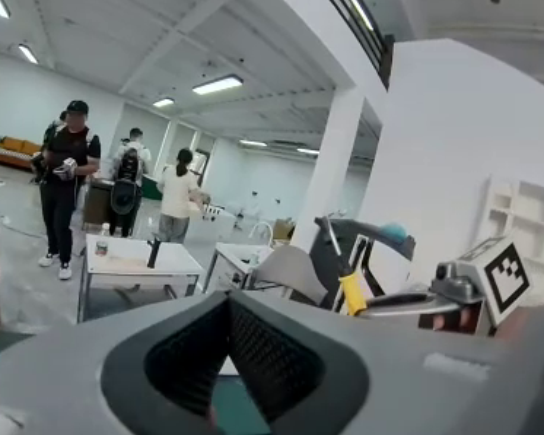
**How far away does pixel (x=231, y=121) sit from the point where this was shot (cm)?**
467

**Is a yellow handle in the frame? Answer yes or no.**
Yes

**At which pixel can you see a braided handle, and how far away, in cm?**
Can't see any braided handle

